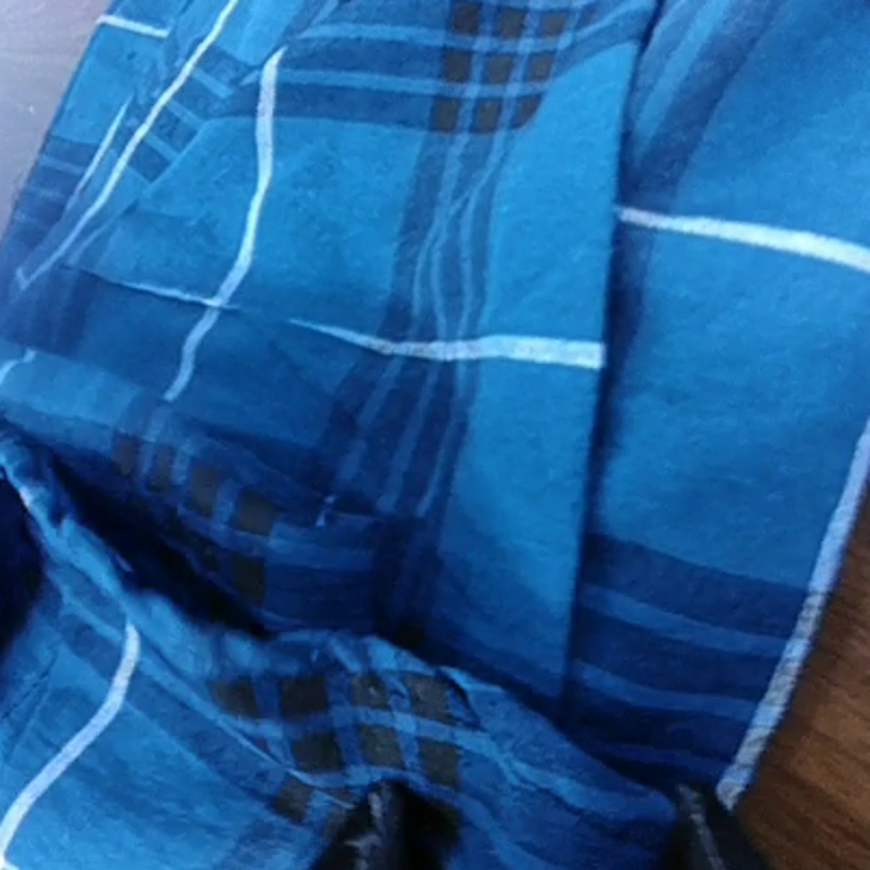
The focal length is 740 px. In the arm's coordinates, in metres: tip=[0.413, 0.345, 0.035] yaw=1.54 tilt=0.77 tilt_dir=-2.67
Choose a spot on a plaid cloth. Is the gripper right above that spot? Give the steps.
Plaid cloth: at (407, 410)
Going straight down, the gripper lands at: (537, 821)
Gap right in the picture ≈ -0.022 m
Gap up in the picture ≈ 0.062 m
Picture right, in the arm's axes = (cos(yaw), sin(yaw)) = (cos(1.54), sin(1.54)) = (0.031, 1.000)
Picture up, in the arm's axes = (-sin(yaw), cos(yaw)) = (-1.000, 0.031)
Move = gap right · picture right + gap up · picture up = -0.022 · (0.031, 1.000) + 0.062 · (-1.000, 0.031) = (-0.063, -0.020) m
Target = tip + move = (0.413, 0.345) + (-0.063, -0.020) = (0.350, 0.325) m
Length of the move = √((-0.063)² + (-0.020)²) = 0.066 m
Lined up (within 0.02 m)? 0.066 ≥ 0.02, so no
